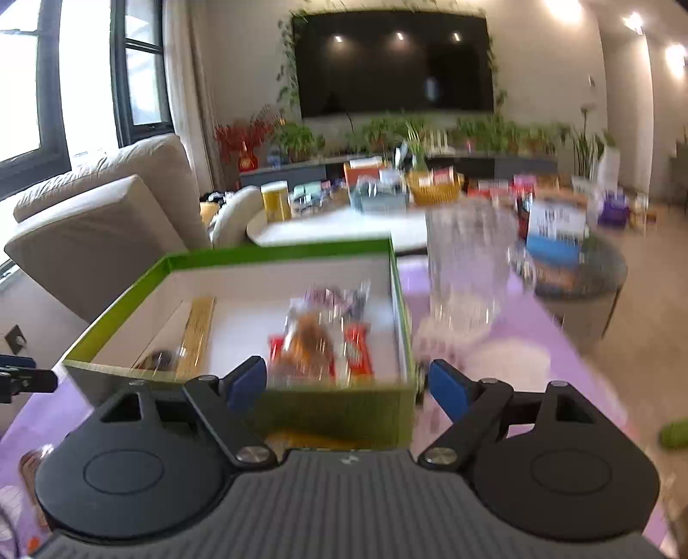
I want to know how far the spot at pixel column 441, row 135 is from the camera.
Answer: 229.5cm.
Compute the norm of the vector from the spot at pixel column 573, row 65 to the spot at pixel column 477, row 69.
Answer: 113.2cm.
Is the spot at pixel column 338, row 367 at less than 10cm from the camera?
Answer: No.
